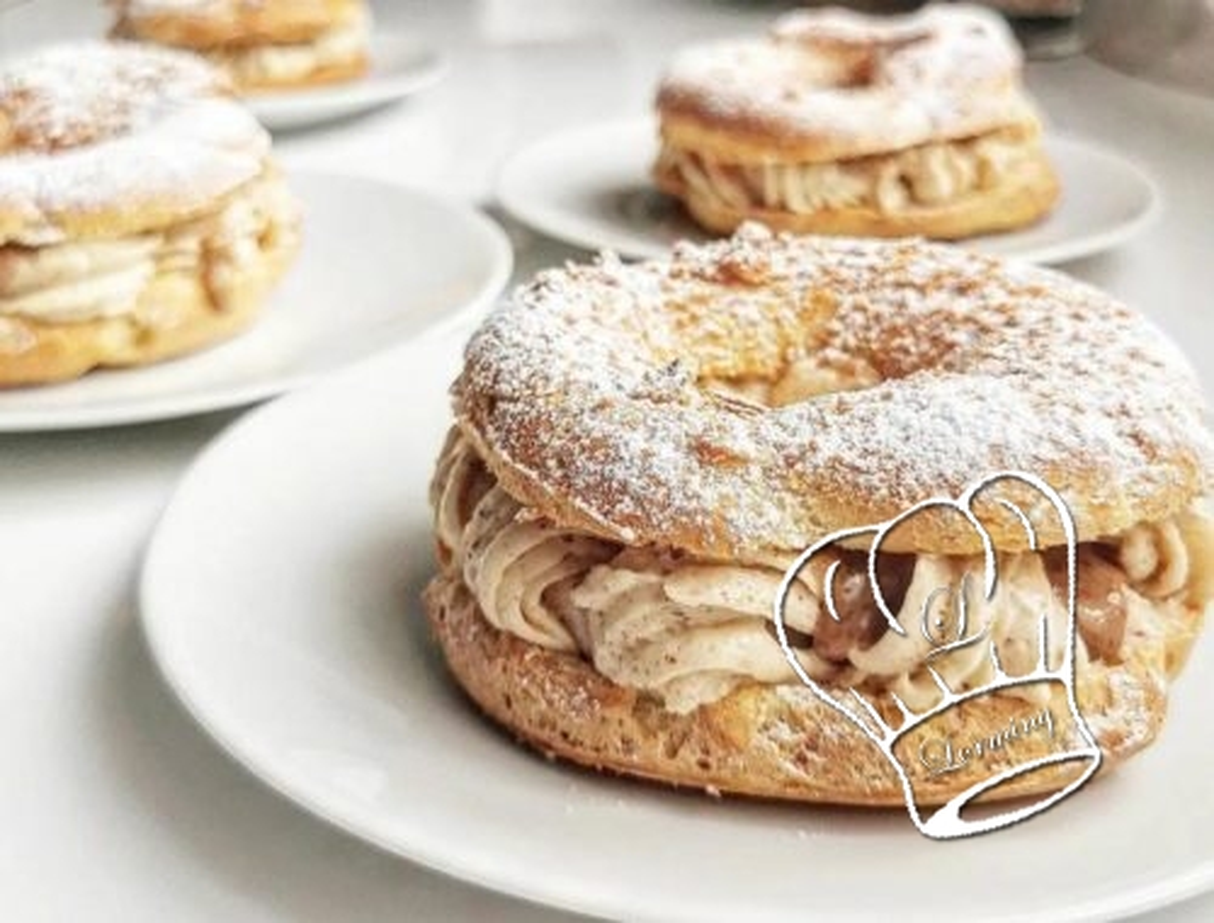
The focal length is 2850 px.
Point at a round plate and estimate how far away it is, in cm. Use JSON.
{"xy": [649, 222], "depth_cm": 66.8}
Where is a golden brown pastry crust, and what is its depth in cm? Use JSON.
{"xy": [753, 717], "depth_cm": 43.5}
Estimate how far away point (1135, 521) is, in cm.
43.7
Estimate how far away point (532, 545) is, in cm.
44.9
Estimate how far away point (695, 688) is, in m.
0.436
